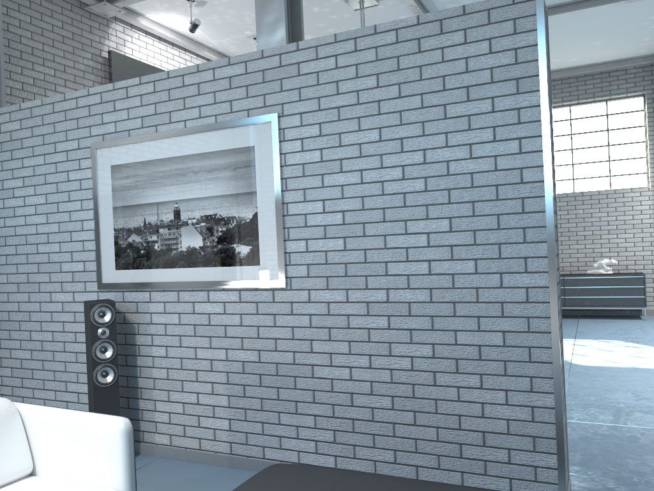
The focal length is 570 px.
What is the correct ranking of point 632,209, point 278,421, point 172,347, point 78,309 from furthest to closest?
point 632,209 → point 78,309 → point 172,347 → point 278,421

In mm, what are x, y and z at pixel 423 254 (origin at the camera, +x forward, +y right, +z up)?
(2943, 503, -48)

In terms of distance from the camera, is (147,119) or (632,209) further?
(632,209)

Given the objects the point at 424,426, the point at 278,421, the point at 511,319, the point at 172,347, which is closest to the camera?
the point at 511,319

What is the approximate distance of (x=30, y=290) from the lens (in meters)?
4.23

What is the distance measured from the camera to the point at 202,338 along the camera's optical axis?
140 inches

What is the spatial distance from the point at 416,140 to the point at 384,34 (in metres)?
0.60

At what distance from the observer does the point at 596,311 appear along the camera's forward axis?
9.20 metres

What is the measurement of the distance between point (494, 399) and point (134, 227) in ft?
8.13

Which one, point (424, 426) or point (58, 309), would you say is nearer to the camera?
point (424, 426)

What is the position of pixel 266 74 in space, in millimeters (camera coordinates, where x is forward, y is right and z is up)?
(3326, -358, 1003)

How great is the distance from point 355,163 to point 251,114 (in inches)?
29.1

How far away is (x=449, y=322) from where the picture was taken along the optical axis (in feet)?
9.49

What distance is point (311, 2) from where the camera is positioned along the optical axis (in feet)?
20.4

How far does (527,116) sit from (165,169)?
2.21 meters

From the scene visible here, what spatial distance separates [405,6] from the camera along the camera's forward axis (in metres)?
6.42

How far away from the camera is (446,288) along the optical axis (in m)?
2.90

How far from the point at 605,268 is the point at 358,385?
279 inches

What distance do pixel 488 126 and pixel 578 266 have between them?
7.39m

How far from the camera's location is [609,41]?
7.95m

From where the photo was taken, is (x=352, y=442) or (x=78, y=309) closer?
(x=352, y=442)

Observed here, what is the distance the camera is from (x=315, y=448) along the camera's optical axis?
3234 millimetres

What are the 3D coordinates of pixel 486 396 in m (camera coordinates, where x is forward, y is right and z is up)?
(2.82, 0.79, -0.75)
